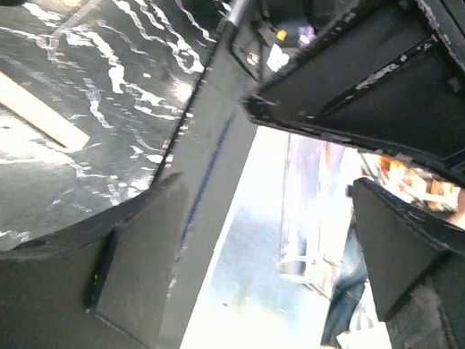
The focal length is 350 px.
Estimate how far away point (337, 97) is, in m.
0.13
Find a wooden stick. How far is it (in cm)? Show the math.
Location: (4, 89)
Edges: (25, 119), (39, 100)
Size in the image = √((39 - 25)² + (119 - 100)²) = 24 px
Physical size ≈ 1.5 cm
Depth = focal length × physical size / size in the image = 350 × 1.5 / 24 = 21.9 cm
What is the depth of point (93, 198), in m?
0.28
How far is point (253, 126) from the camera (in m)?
0.46
